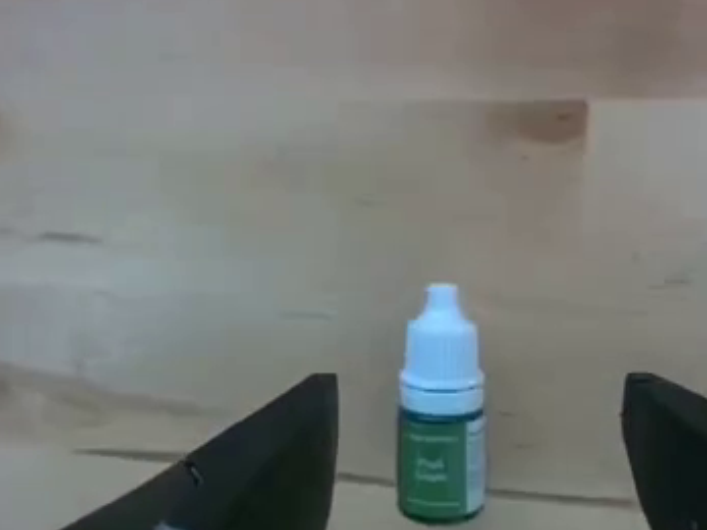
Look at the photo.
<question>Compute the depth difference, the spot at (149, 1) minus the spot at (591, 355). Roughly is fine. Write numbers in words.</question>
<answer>Twenty-four millimetres</answer>
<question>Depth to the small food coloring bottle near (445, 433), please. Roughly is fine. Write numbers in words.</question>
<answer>One hundred thirty millimetres</answer>
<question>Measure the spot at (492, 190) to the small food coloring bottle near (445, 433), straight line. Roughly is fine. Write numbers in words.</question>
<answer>Fifty-one millimetres</answer>
